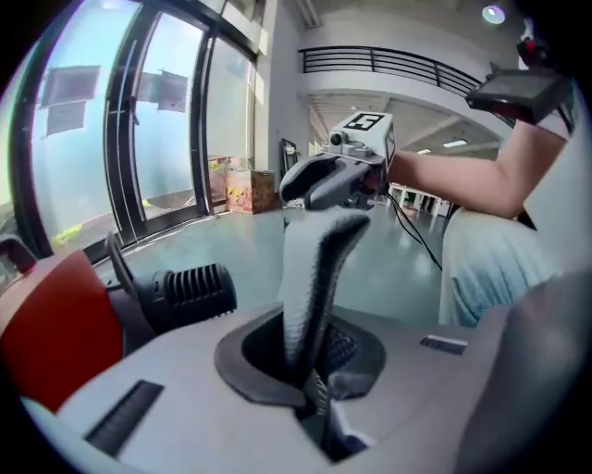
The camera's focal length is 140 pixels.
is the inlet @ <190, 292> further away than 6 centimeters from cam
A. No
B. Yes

B. Yes

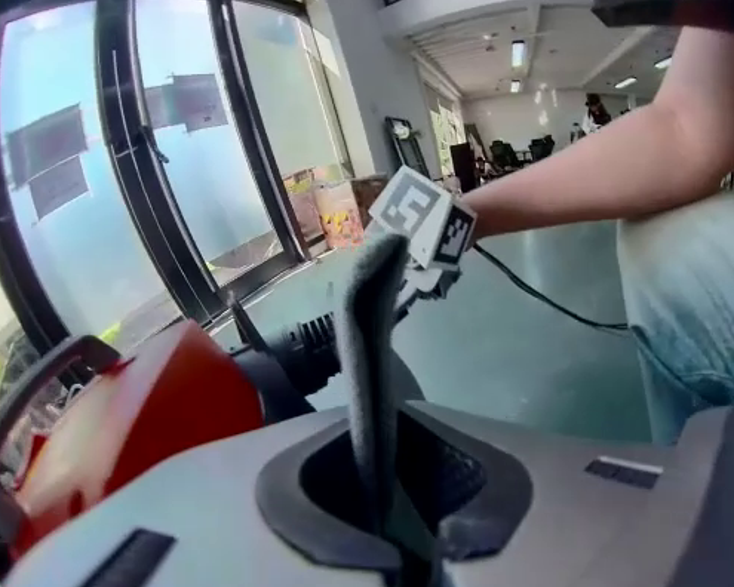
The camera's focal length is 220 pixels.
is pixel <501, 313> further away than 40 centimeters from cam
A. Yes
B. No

A. Yes

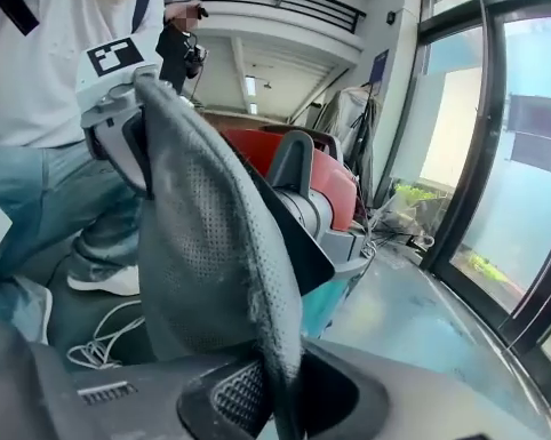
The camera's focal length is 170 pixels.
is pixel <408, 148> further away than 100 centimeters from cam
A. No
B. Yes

B. Yes

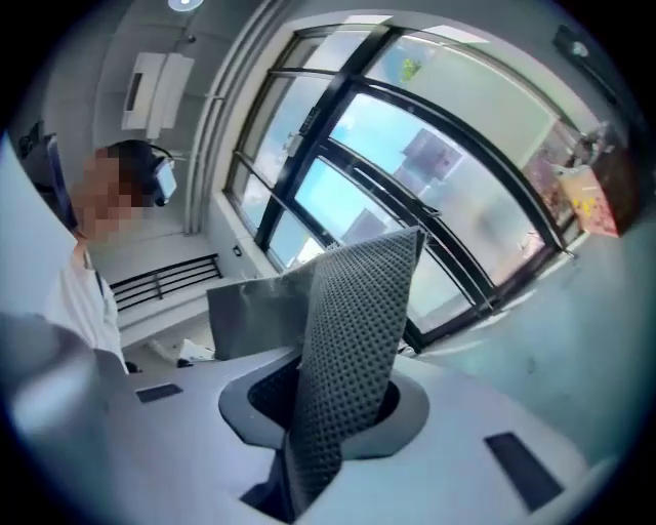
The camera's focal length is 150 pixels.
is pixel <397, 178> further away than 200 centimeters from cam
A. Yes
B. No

B. No

